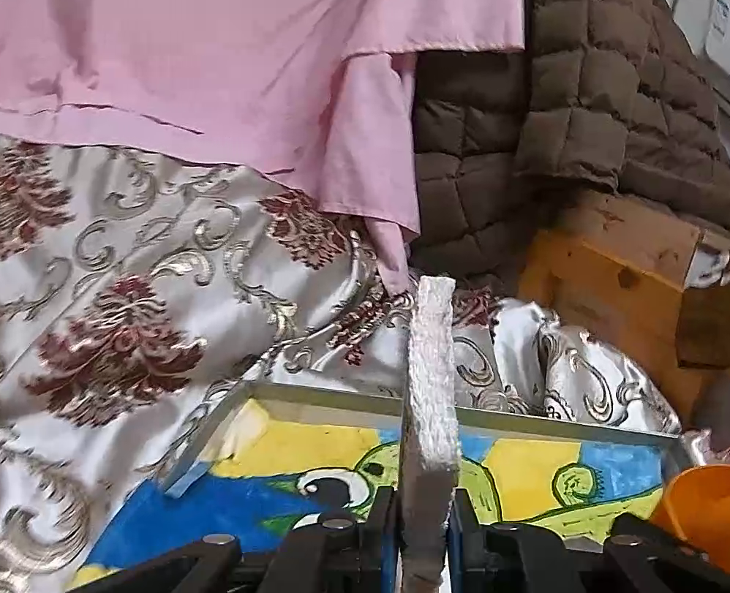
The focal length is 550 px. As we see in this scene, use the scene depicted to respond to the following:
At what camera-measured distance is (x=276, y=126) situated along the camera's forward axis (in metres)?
0.889

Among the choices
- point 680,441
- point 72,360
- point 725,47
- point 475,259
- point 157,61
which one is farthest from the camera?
point 725,47

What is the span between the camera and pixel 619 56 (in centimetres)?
59.4

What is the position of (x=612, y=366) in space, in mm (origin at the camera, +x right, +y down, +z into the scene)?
(235, 63, 482)

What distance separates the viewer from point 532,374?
0.510 meters

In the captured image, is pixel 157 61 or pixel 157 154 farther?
pixel 157 61

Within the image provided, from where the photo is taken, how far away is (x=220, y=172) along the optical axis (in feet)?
2.191

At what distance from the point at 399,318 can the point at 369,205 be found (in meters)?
0.154

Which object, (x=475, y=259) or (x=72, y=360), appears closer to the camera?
(x=72, y=360)

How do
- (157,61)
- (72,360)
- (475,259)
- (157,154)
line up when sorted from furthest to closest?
(157,61) → (475,259) → (157,154) → (72,360)

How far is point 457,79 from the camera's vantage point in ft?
2.380

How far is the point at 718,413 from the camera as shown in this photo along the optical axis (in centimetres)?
44.6

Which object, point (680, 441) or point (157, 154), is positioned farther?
point (157, 154)

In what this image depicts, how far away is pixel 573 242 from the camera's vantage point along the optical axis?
65.3 cm

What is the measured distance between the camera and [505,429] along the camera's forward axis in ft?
1.288

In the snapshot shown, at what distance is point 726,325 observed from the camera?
42.9 centimetres

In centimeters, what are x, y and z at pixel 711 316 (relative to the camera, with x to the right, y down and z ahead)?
(32.8, 1.0, 44.8)

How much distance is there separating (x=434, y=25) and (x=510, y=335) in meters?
0.445

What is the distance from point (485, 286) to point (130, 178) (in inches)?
18.73

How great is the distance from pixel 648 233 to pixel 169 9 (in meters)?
0.807

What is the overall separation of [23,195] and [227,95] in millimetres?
439

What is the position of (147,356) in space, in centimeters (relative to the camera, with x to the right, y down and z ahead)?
(-19.0, 4.7, 44.8)

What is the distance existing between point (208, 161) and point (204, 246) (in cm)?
19.7
